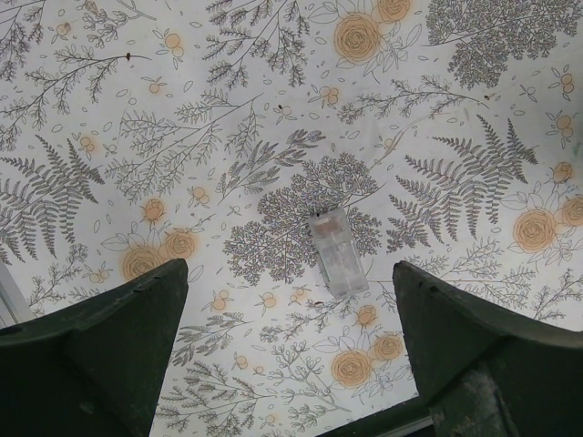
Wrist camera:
dist point (474,101) to point (49,107) (millimetres)	373
point (49,107) distance to camera (millimetres)	309
depth at point (324,139) (millimetres)	314
nearest pick (point (46,357), point (219,62))	point (46,357)
point (227,206) depth estimate (millimetres)	322
point (474,101) camera range (millimetres)	309
measured distance point (219,62) to point (227,206) (millimetres)	125
